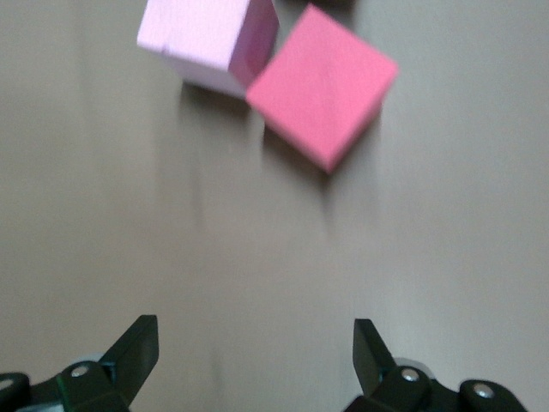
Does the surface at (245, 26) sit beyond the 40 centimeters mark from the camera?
No
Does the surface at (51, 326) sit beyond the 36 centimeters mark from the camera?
No
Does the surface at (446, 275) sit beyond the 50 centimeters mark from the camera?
No
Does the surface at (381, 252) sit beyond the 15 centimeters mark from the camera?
Yes
